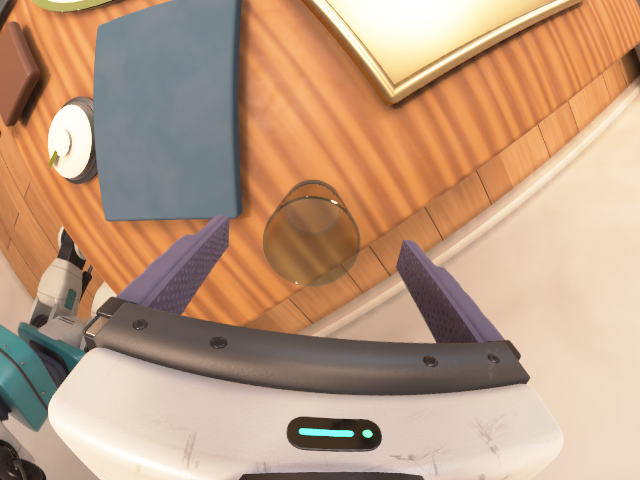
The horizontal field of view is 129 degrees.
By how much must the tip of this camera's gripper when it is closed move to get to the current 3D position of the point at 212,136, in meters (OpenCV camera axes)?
(-0.107, -0.108, 0.056)

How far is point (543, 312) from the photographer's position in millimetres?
604

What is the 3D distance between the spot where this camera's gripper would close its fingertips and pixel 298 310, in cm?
110.7

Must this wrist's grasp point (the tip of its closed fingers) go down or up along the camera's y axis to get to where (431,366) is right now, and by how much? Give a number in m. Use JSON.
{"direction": "down", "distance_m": 0.033}

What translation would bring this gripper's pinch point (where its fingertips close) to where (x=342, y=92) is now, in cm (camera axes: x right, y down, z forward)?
(2.7, -16.0, 6.8)

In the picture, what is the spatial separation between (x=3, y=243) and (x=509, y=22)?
2.661m

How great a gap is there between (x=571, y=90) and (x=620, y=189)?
2.688 ft

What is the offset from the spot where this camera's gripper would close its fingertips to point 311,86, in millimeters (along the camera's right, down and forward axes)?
(-6, -166, 65)

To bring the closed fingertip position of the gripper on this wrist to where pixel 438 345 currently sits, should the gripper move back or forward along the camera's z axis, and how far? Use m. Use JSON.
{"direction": "back", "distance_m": 0.129}

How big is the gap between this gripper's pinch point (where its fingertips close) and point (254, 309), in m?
0.207

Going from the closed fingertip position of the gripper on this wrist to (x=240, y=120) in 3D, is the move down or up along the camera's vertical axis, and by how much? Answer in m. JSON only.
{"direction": "up", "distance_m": 0.133}

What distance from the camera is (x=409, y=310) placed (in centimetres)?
101.3

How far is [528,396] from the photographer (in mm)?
56

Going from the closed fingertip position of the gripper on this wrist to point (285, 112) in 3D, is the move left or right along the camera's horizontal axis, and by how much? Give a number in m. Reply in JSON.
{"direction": "left", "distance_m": 0.034}

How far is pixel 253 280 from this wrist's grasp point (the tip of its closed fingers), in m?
0.176

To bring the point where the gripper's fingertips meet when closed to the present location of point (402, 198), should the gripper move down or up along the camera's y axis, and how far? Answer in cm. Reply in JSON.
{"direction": "up", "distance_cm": 5.0}

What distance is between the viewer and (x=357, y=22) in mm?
238

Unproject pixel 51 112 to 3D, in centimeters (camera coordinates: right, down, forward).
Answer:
(-39.9, -19.0, 25.8)

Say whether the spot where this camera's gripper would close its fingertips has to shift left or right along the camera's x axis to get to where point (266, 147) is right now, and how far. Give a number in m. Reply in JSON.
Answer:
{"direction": "left", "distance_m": 0.055}

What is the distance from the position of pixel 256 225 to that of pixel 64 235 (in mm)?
820
